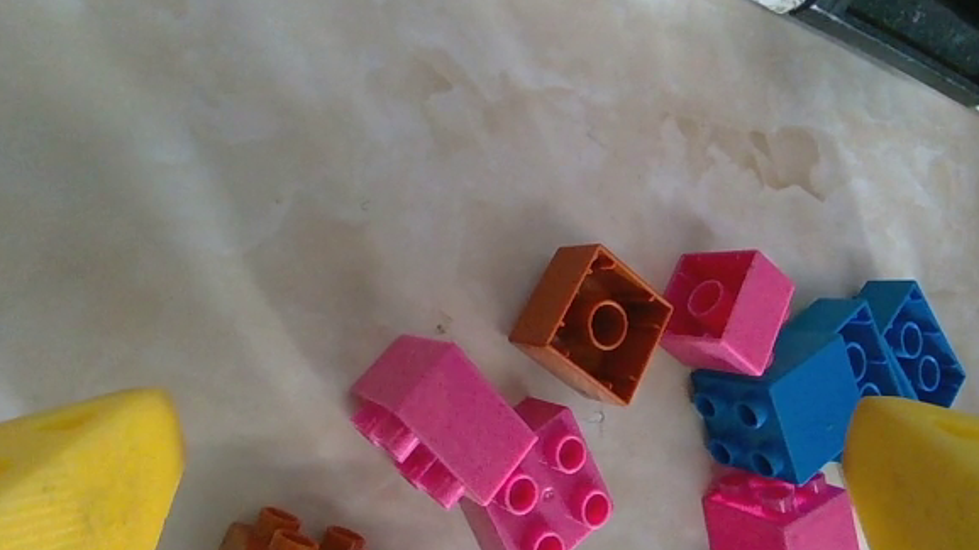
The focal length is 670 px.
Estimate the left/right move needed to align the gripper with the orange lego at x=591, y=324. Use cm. Right by 2.2 cm
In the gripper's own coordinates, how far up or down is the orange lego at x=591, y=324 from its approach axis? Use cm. Down by 4.4 cm
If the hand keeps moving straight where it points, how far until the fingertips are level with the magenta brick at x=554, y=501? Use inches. 1.8 in
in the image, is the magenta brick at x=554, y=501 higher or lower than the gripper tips Lower
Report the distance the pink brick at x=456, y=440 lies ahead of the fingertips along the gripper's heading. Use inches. 1.3 in
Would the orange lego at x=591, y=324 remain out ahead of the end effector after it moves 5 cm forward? Yes
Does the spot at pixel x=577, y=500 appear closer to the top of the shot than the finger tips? No
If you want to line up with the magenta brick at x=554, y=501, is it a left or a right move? Right
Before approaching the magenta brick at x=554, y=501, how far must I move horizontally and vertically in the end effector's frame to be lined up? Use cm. Right by 1.1 cm and down by 7.2 cm
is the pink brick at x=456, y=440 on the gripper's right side No
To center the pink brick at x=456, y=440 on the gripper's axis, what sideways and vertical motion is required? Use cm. Left by 1.2 cm and down by 3.9 cm
